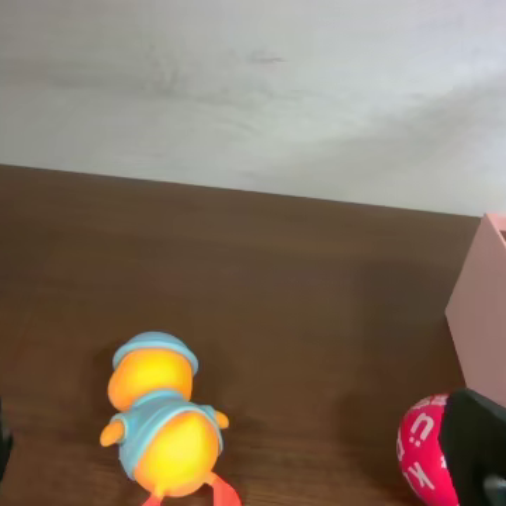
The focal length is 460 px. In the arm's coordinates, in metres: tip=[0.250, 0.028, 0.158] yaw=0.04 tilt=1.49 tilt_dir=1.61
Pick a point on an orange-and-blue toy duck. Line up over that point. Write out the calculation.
Orange-and-blue toy duck: pixel (163, 429)
Going straight down, the gripper lands: below the picture
Offset right in the picture ≈ -0.025 m
Offset up in the picture ≈ 0.096 m
Picture right, in the arm's axes = (cos(yaw), sin(yaw)) = (cos(0.04), sin(0.04)) = (0.999, 0.040)
Picture up, in the arm's axes = (-sin(yaw), cos(yaw)) = (-0.040, 0.999)
Move = offset right × picture right + offset up × picture up = -0.025 × (0.999, 0.040) + 0.096 × (-0.040, 0.999) = (-0.029, 0.095) m
Goal = tip + move = (0.250, 0.028) + (-0.029, 0.095) = (0.221, 0.123) m
Distance to move = √((-0.029)² + 0.095²) = 0.099 m
Lined up before the move (within 0.02 m)? 0.099 ≥ 0.02, so no
